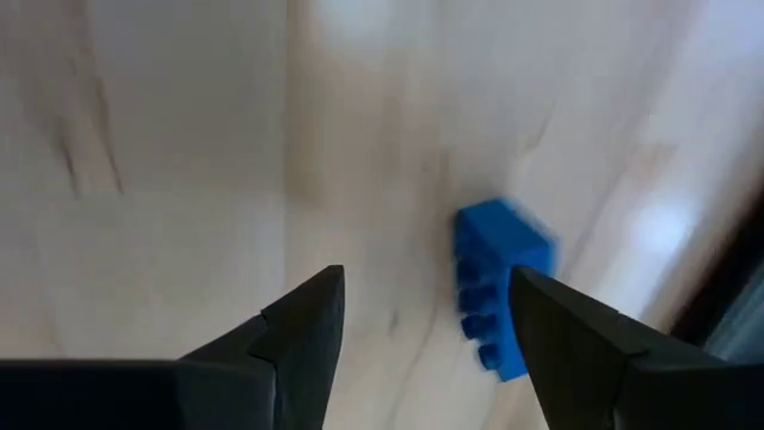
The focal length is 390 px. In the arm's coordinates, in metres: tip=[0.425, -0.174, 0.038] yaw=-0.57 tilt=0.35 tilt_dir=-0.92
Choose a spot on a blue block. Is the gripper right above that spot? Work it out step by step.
Blue block: pixel (503, 240)
Going straight down, the gripper lands at: (385, 227)
Error right in the picture ~ 0.031 m
Error up in the picture ~ 0.003 m
Picture right, in the arm's axes = (cos(yaw), sin(yaw)) = (cos(-0.57), sin(-0.57)) = (0.842, -0.540)
Picture up, in the arm's axes = (-sin(yaw), cos(yaw)) = (0.540, 0.842)
Move = error right * picture right + error up * picture up = 0.031 * (0.842, -0.540) + 0.003 * (0.540, 0.842) = (0.028, -0.014) m
Goal = tip + move = (0.425, -0.174) + (0.028, -0.014) = (0.453, -0.188) m
Length of the move = sqrt(0.028**2 + (-0.014)**2) = 0.031 m
Lined up (within 0.02 m)? 0.031 >= 0.02, so no
